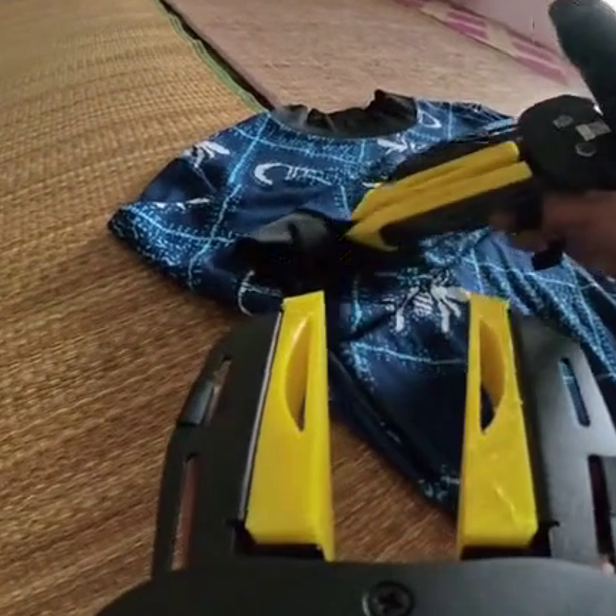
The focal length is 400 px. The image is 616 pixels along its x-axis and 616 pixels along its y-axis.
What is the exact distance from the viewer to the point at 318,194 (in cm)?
49.5

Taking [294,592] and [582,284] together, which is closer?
[294,592]

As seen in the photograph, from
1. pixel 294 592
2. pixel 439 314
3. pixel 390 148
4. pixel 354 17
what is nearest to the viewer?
pixel 294 592

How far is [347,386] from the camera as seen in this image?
0.317m

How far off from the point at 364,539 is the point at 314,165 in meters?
0.467

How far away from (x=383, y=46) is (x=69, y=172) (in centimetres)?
107.8

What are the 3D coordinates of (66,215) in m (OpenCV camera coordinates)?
(-0.281, -0.100, 0.420)

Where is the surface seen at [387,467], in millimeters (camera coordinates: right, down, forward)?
(56, 121, 287)

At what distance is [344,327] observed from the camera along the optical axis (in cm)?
34.2

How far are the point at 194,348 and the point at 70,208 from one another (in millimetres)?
253

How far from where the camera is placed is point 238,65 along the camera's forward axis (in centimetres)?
81.4

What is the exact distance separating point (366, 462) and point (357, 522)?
0.047m

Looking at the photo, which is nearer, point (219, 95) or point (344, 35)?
point (219, 95)

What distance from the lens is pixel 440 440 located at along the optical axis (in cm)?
29.1

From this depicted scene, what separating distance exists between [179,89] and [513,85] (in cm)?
107.8

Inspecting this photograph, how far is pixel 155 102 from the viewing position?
2.041ft

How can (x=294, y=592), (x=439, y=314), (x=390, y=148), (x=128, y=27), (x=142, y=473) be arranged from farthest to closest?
(x=128, y=27)
(x=390, y=148)
(x=439, y=314)
(x=142, y=473)
(x=294, y=592)

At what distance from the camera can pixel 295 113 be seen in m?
0.637

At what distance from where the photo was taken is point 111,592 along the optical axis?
21.2 centimetres

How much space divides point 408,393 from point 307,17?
1470mm

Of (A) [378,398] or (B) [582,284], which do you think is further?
(B) [582,284]

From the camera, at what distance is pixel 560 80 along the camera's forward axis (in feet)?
4.388

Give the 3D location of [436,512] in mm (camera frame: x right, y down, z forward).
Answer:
(89, 153, 266)
